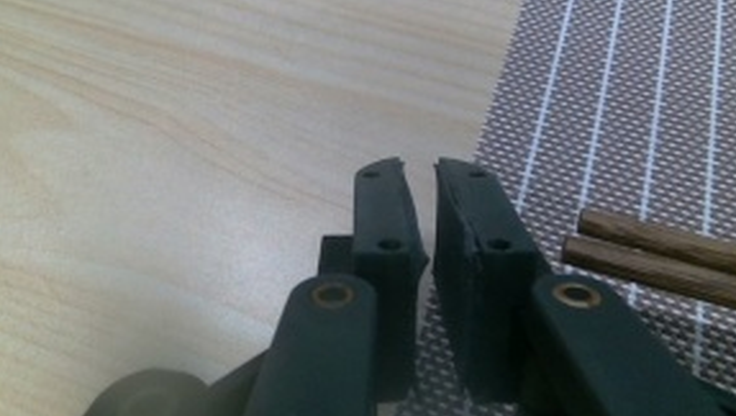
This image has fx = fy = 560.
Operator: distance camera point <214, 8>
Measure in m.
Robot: 0.155 meters.
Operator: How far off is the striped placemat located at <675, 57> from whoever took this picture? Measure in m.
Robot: 0.137 meters.
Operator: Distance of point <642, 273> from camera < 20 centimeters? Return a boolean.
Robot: True
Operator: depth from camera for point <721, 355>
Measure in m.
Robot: 0.104 meters.
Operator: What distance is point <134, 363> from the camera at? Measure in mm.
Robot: 111 millimeters.
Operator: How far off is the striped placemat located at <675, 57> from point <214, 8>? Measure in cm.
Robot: 12.4 centimeters.
